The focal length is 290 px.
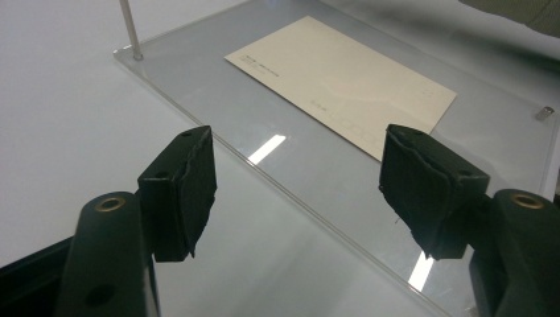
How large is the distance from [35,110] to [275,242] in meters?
0.195

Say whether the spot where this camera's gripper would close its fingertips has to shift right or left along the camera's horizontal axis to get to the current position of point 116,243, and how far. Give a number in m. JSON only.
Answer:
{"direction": "left", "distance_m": 0.039}

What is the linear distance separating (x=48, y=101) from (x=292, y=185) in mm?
191

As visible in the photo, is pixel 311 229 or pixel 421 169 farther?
pixel 311 229

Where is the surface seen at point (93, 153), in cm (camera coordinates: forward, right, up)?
(18.6, -12.2, 0.3)

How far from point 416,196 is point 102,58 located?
27.2cm

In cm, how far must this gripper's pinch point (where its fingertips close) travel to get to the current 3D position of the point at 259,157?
9.4

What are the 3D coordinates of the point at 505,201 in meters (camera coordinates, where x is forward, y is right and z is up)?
(0.068, 0.054, -0.010)

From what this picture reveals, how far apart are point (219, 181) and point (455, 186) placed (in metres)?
0.140

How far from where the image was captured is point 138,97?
0.223m

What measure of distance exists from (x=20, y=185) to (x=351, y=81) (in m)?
0.257

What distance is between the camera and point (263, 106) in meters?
0.233

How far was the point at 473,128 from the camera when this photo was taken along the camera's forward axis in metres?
0.249

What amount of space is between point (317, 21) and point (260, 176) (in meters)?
0.229

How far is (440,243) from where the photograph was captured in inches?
3.06

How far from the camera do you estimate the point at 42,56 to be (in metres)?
0.240

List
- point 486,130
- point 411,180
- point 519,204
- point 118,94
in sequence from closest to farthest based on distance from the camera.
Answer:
1. point 519,204
2. point 411,180
3. point 118,94
4. point 486,130

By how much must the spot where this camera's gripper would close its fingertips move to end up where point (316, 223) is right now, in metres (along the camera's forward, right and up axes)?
(0.067, 0.017, -0.044)

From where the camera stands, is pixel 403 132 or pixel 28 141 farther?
pixel 28 141

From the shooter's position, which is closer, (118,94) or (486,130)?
(118,94)

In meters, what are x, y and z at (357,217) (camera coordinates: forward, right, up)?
(0.180, 0.048, -0.037)

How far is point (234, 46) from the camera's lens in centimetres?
28.0

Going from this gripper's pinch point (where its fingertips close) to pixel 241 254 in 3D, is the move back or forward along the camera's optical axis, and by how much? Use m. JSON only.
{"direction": "forward", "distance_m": 0.050}

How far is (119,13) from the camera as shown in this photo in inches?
11.59

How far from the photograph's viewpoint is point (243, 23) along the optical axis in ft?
1.020

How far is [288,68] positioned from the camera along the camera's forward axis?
26.9cm

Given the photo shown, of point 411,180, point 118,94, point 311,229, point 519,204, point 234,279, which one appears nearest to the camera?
point 519,204
